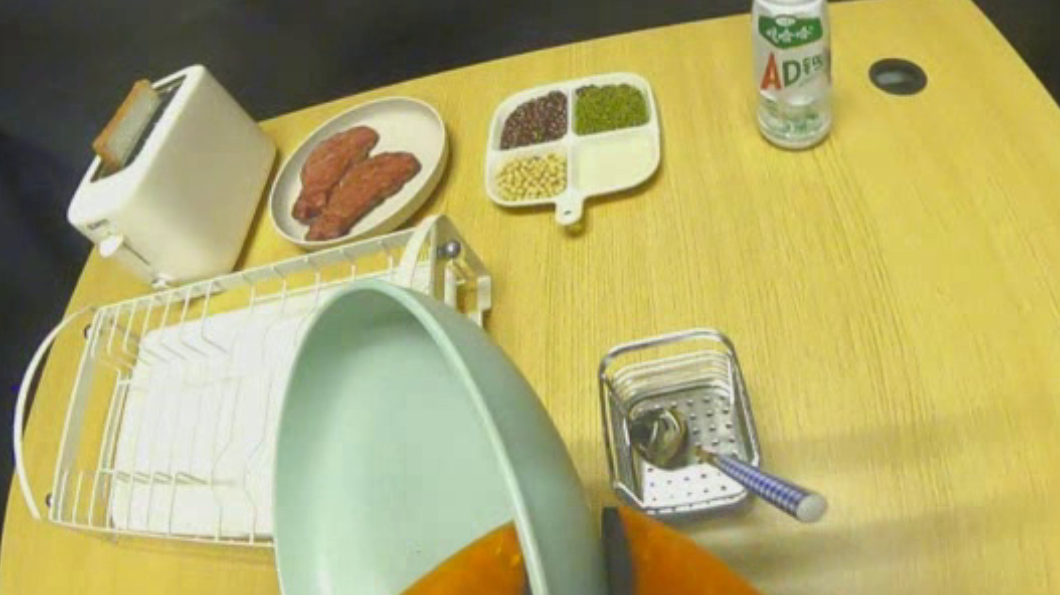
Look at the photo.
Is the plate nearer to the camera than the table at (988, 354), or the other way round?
The closer one is the plate.
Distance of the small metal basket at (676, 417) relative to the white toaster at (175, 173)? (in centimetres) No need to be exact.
Best guess: 50 centimeters.
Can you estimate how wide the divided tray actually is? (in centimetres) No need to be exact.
roughly 16 centimeters
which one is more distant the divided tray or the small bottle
I'd go with the divided tray.
